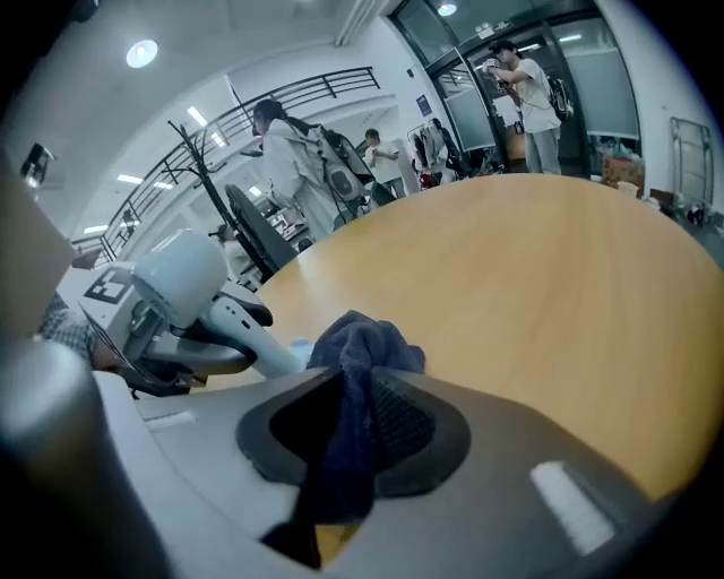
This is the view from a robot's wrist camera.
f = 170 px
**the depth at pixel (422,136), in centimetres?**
271.9

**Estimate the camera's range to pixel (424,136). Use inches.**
104.9

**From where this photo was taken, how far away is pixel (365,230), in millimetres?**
534

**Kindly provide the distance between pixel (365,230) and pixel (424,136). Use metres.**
3.720

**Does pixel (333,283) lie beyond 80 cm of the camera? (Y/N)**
N

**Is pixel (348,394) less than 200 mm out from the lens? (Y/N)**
Y

